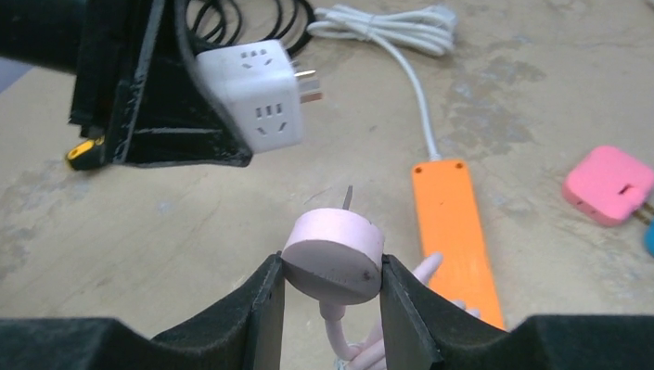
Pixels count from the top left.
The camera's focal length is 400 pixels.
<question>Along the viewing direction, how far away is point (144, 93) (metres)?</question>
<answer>Point (144, 93) appears at a camera distance of 0.202 metres.</answer>
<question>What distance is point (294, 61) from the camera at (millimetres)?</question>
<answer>Measured from the camera, point (294, 61) is 488 millimetres away.</answer>
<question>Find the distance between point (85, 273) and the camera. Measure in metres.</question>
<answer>Point (85, 273) has a depth from the camera of 0.396 metres.</answer>
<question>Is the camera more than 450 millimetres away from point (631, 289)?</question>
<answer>No.</answer>
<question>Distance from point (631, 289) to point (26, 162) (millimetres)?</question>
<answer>Point (26, 162) and point (631, 289) are 631 millimetres apart.</answer>
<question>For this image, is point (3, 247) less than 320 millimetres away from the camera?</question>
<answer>No.</answer>
